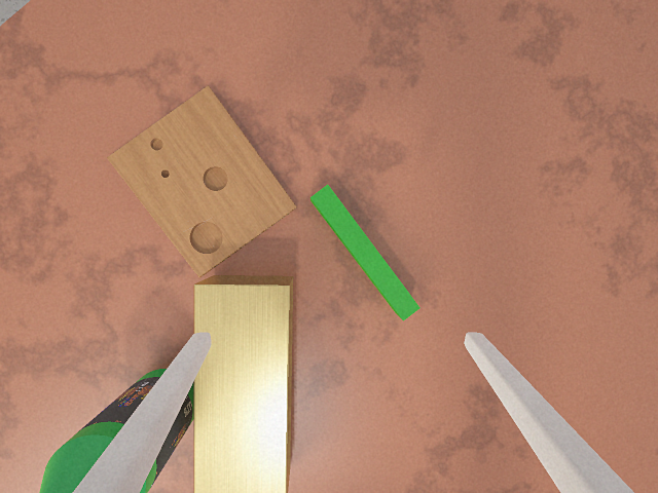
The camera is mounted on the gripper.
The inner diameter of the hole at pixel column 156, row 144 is 0.4in.
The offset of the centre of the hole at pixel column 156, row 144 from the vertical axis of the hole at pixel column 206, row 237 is 3.2in.
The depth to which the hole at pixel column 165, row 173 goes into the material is 0.2in.
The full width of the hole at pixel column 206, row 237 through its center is 1.0in.
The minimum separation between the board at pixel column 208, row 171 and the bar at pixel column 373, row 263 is 0.5in.
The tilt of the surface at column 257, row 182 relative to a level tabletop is 0 deg.
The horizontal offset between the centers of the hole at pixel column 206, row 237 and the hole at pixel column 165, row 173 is 2.3in.
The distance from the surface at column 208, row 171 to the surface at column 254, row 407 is 7.1in.
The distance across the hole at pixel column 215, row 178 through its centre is 0.8in.
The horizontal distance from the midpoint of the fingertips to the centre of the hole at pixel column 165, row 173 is 6.0in.
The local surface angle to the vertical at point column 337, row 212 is 90 deg.
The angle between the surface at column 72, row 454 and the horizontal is 58 deg.
